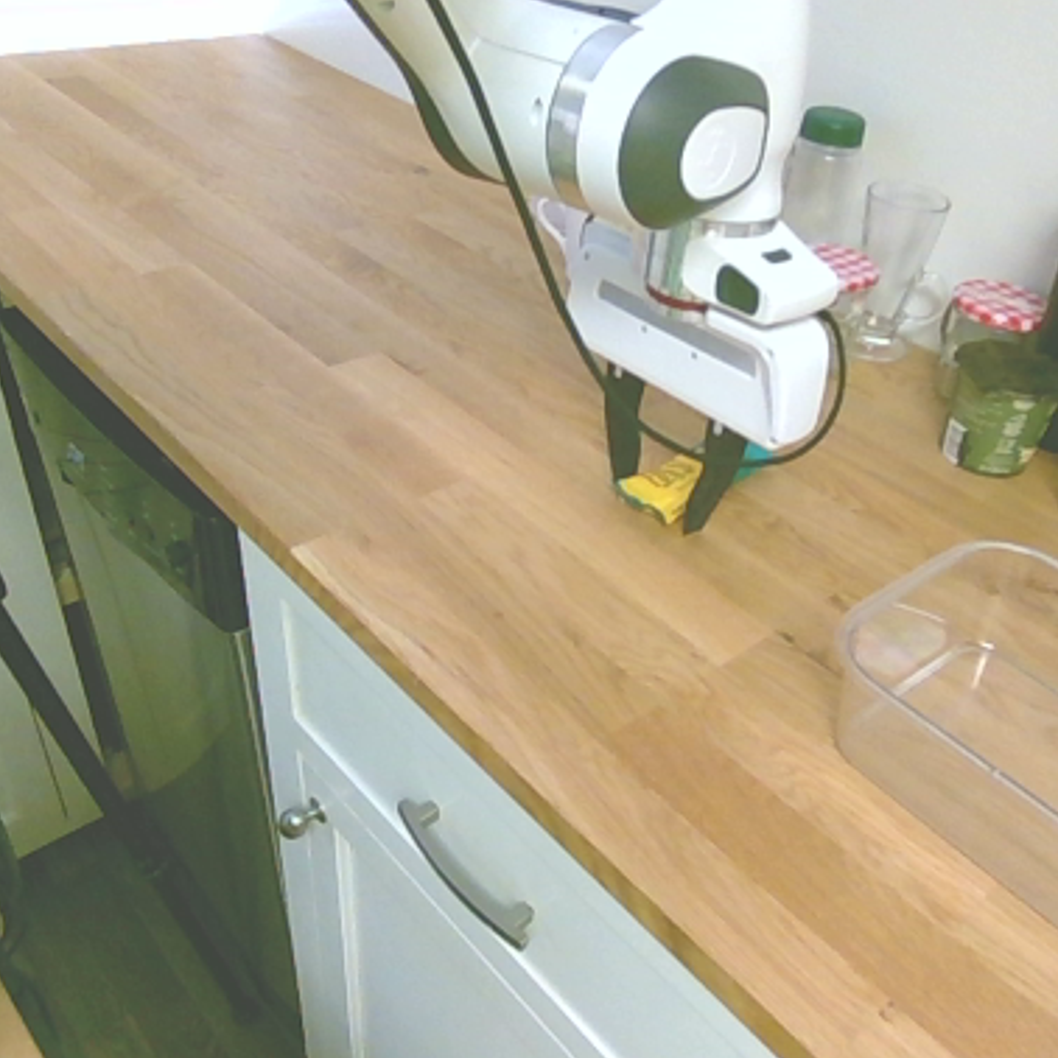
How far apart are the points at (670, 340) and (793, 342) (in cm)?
9.4
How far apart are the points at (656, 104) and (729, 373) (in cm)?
19.0
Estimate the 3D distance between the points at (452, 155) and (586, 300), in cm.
16.3
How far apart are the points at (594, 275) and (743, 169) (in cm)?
18.0
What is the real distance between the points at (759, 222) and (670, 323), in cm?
9.1
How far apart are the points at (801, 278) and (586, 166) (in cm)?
15.5
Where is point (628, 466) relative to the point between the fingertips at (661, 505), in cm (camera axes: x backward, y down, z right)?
-1.5, -2.9, -2.3
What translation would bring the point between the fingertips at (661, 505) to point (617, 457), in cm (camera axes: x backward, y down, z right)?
-0.3, -3.4, -3.2
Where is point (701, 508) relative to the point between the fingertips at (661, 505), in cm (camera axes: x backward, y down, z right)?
4.5, 0.4, 2.4
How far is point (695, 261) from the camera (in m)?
0.631
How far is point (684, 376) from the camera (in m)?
0.697
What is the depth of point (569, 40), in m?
0.541
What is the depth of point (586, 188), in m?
0.550
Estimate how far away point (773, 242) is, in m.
0.646
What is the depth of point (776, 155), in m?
0.616
